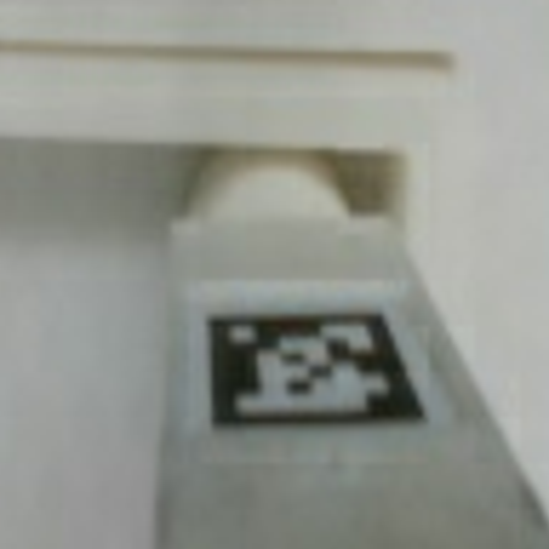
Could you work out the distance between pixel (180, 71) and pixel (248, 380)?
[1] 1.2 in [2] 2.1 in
[2] 2.1 in
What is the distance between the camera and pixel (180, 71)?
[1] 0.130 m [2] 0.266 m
[1] 0.130 m
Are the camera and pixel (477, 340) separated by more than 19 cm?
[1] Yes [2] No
[2] No
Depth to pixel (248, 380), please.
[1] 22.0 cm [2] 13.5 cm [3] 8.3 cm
[3] 8.3 cm
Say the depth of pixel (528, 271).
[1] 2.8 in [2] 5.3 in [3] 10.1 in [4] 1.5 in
[2] 5.3 in
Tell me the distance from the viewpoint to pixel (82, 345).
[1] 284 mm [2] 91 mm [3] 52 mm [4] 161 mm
[4] 161 mm
